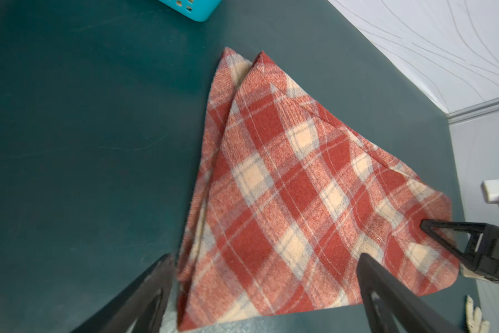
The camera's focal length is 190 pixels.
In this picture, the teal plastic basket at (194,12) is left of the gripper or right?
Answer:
Left.
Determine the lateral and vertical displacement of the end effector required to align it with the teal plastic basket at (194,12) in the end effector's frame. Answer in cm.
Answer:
Left by 7.6 cm, then up by 13.2 cm.
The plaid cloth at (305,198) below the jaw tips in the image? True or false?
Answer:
False.
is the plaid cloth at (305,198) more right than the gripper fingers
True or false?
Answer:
True.
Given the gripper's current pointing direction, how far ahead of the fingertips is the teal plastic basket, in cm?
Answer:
About 19.7 cm.
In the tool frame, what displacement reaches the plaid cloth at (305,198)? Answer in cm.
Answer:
Right by 5.6 cm, then down by 6.6 cm, then forward by 14.0 cm.
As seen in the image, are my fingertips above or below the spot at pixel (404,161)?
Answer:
Below.
